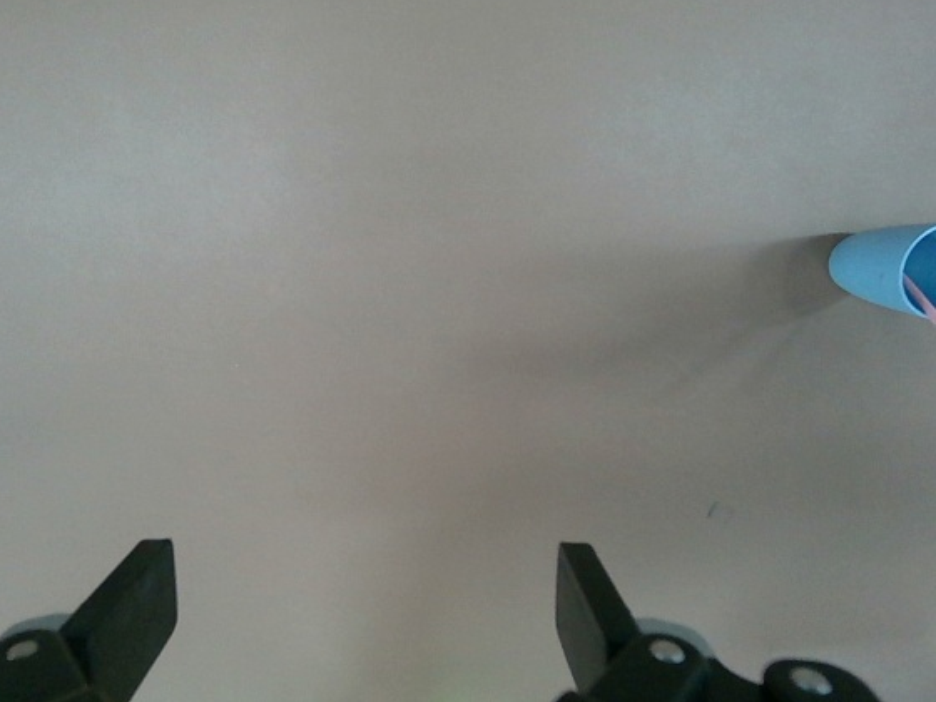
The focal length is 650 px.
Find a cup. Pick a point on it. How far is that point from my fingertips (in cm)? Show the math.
Where the fingertips would meet: pixel (365, 581), depth ≈ 16.4 cm
Cup: pixel (871, 263), depth ≈ 55.0 cm
Ahead = object depth - fingertip depth = 55.0 - 16.4 = 38.6 cm
Right of the fingertips ≈ 40.9 cm
Down from the fingertips ≈ -12.5 cm
Total distance = √(ahead² + right² + down²) = √(38.6² + 40.9² + (-12.5)²) = 57.6 cm
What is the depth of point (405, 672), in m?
0.684
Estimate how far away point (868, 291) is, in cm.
56.4
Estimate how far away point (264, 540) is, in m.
0.650
